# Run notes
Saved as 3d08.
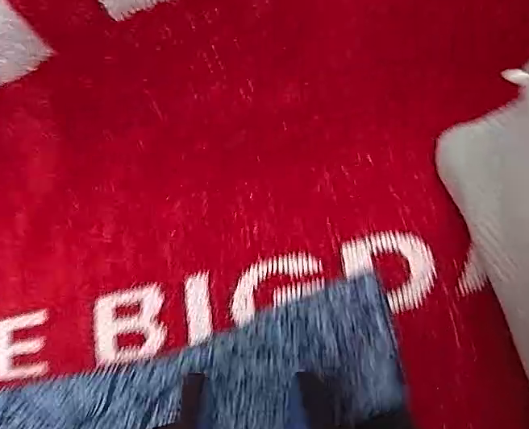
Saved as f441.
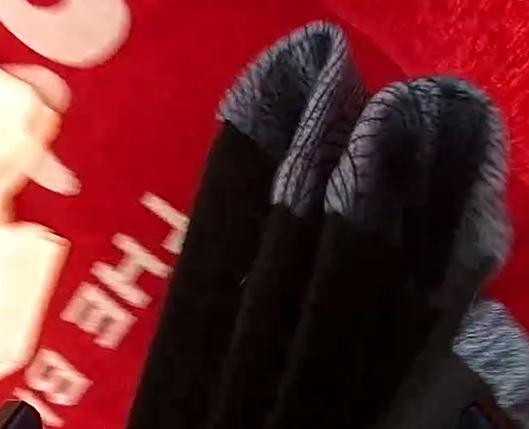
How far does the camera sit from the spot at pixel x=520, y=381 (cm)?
Roughly 22.4 centimetres

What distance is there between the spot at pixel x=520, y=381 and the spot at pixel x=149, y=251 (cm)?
Roughly 21.6 centimetres

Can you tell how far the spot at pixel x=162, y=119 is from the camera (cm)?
Roughly 27.6 centimetres

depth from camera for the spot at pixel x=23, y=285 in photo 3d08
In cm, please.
Roughly 17.5 centimetres

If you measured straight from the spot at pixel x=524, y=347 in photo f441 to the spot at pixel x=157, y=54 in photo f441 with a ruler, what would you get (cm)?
Roughly 26.2 centimetres

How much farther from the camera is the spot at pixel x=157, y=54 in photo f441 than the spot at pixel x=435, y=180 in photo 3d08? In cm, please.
12.2 centimetres

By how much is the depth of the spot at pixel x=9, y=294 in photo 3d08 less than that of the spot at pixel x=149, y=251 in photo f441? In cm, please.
9.7 centimetres

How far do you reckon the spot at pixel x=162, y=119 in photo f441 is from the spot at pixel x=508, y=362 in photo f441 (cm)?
Roughly 23.1 centimetres

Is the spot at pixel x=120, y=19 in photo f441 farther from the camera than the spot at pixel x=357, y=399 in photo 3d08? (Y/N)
Y

